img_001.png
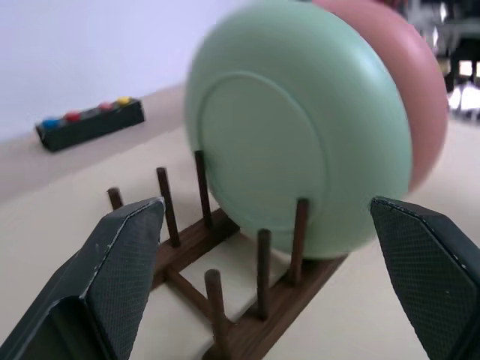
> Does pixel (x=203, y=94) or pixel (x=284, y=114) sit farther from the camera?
pixel (x=203, y=94)
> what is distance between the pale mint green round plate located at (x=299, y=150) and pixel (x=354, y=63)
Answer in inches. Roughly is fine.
2 inches
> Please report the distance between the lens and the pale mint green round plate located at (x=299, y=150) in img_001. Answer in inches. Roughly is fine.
7 inches
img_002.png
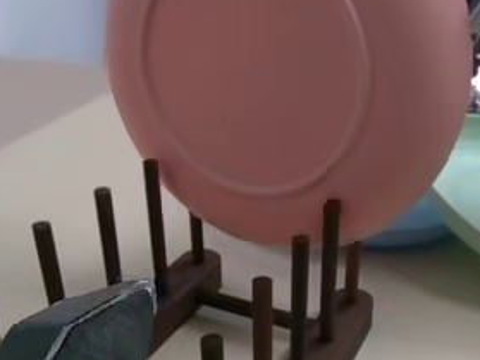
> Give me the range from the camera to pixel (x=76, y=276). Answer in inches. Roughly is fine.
17 inches
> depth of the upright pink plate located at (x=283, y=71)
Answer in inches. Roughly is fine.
12 inches
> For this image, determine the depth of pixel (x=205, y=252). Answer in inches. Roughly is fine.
16 inches
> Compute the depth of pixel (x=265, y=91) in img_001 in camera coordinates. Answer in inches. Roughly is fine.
7 inches
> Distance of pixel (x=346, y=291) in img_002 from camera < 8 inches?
no
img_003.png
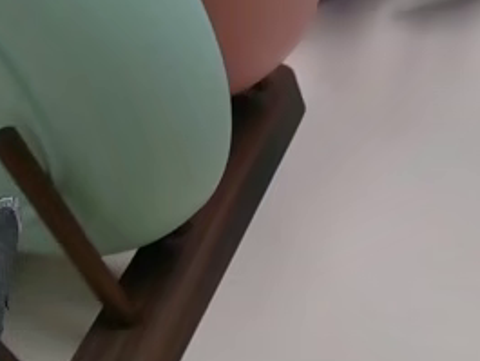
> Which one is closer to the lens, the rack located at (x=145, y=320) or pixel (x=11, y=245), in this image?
pixel (x=11, y=245)
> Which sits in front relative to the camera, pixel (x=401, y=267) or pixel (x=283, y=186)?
pixel (x=401, y=267)
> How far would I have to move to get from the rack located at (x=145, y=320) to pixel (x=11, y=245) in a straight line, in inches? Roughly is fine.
5 inches
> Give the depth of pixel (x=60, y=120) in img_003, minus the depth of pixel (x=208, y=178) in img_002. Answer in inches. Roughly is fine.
-7 inches
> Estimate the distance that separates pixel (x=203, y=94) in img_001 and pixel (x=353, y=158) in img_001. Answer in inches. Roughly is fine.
5 inches
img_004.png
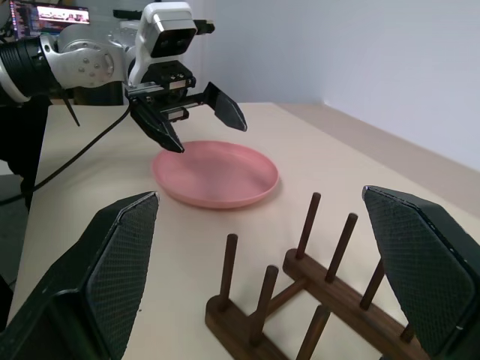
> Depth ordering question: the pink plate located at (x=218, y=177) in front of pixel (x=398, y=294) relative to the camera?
no
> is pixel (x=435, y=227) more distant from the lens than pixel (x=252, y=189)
no
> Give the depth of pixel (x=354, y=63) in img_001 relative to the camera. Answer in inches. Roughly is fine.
6 inches
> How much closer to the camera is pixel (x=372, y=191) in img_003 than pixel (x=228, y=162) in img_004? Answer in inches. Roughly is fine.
9 inches
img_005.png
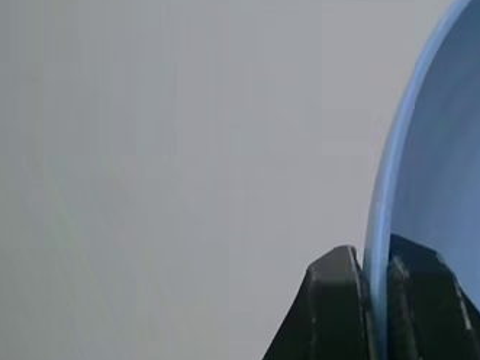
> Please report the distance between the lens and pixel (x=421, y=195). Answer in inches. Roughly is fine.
4 inches
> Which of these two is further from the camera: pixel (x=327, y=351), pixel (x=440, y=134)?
pixel (x=440, y=134)
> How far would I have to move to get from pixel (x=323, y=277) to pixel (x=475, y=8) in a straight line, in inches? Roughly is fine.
3 inches
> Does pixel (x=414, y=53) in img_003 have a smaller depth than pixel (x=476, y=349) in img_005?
no
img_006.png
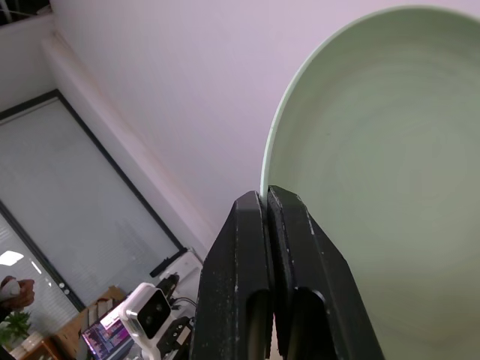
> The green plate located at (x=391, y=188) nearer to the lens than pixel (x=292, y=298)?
no
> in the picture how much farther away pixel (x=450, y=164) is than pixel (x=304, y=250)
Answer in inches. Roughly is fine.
3 inches
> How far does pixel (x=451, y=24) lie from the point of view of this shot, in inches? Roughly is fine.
5 inches
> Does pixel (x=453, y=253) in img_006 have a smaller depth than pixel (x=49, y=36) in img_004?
yes
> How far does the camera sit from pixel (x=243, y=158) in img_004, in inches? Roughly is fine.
19 inches
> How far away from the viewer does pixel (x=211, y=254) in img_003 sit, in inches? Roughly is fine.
9 inches
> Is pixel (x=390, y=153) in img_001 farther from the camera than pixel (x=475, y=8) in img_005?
yes
